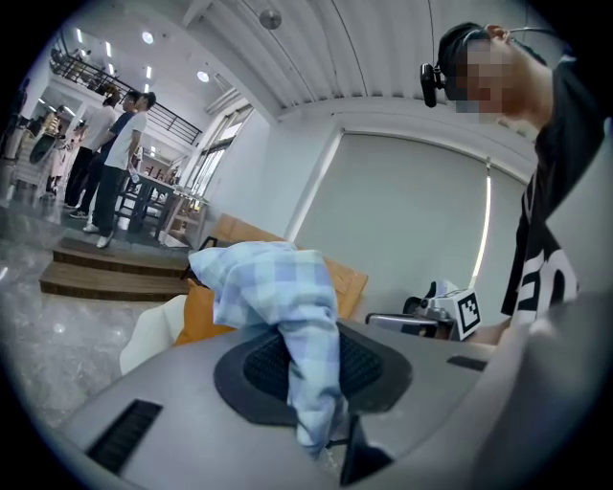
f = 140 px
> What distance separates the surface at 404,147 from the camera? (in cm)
124.0
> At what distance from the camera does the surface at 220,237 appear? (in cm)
175.0
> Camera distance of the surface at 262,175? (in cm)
177.6
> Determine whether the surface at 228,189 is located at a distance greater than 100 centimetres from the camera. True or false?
true
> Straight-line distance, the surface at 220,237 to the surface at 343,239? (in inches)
60.9
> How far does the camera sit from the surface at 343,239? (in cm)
136.0
